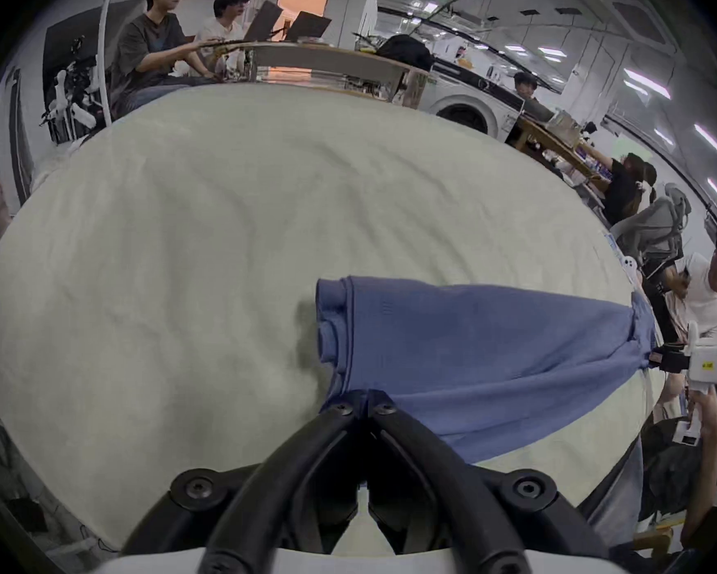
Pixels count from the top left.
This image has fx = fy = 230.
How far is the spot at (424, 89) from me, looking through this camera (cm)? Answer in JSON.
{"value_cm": 91.4}
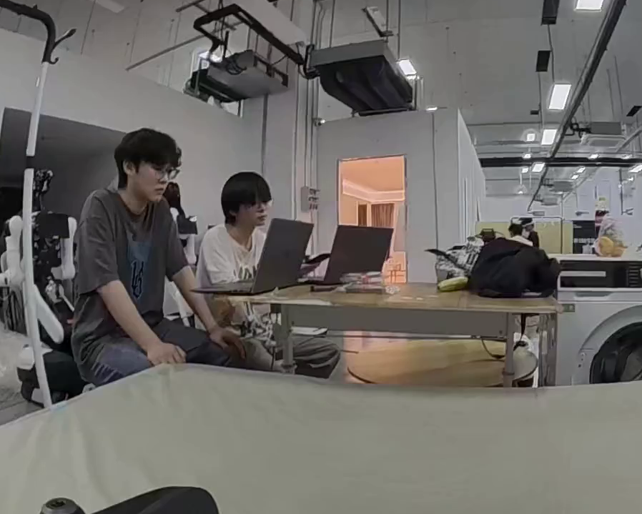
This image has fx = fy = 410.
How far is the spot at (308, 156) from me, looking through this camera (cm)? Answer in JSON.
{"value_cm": 653.3}
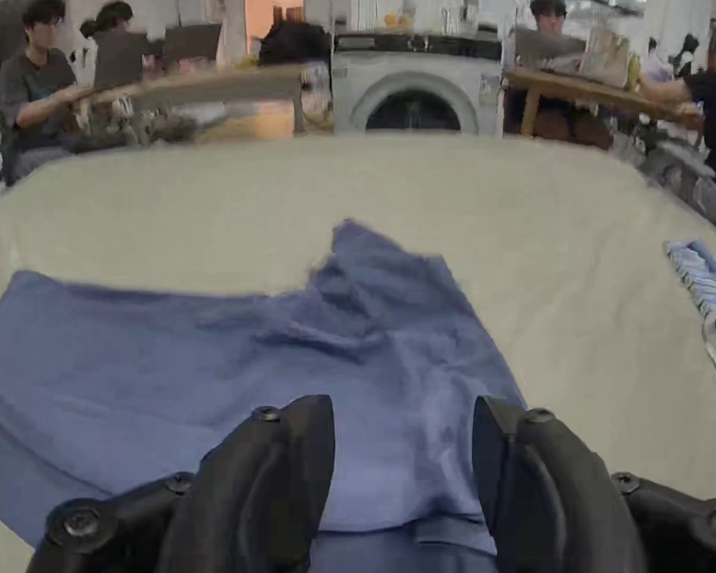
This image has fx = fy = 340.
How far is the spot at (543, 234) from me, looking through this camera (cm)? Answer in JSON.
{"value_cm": 45.6}
